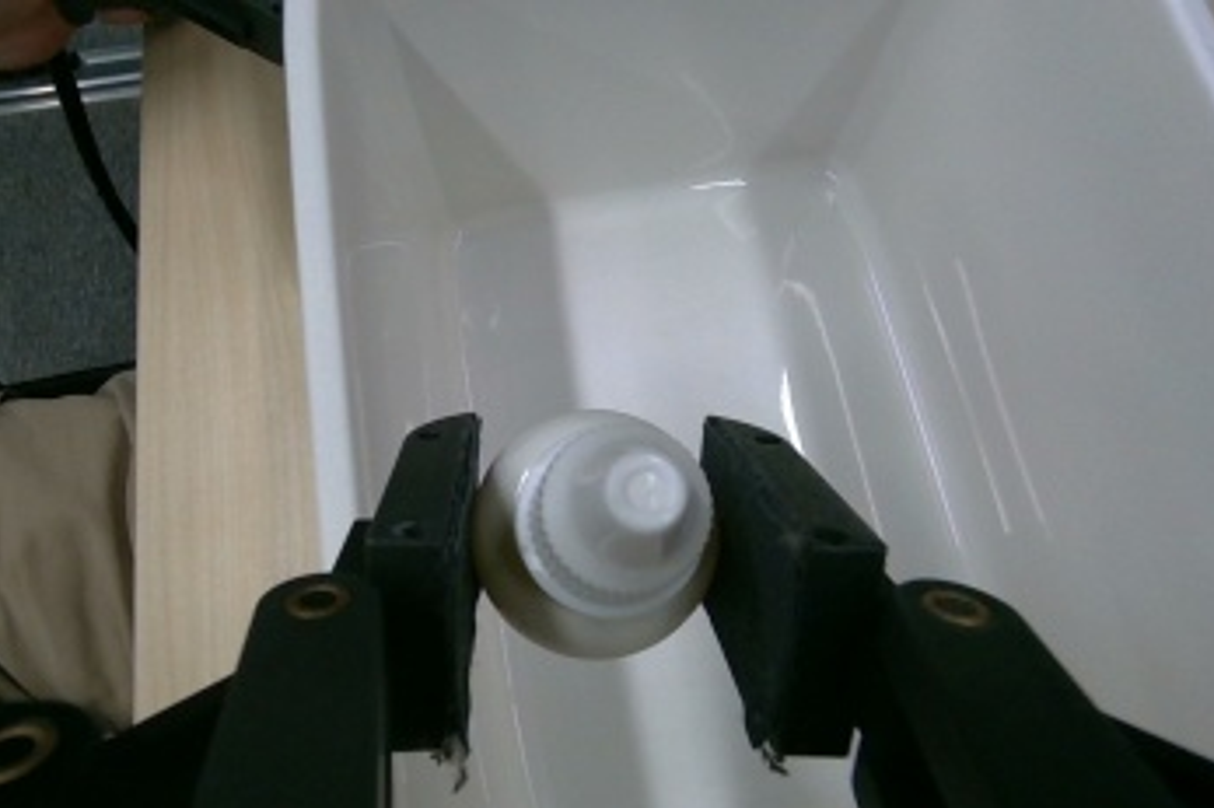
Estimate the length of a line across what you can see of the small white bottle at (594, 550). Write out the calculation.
Actual size ≈ 2.9 cm
Endpoints: (594, 410), (594, 659)
Size in the image = 659 − 410 = 249 px
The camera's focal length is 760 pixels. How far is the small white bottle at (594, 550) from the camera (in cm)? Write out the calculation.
Distance from the camera = focal length × actual size ÷ size in the image = 760 × 2.9 ÷ 249 = 8.9 cm
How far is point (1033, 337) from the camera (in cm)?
20.3
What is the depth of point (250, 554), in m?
0.26
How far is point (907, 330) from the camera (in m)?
0.26
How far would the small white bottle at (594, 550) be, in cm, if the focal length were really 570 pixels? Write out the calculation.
Distance from the camera = focal length × actual size ÷ size in the image = 570 × 2.9 ÷ 249 = 6.6 cm
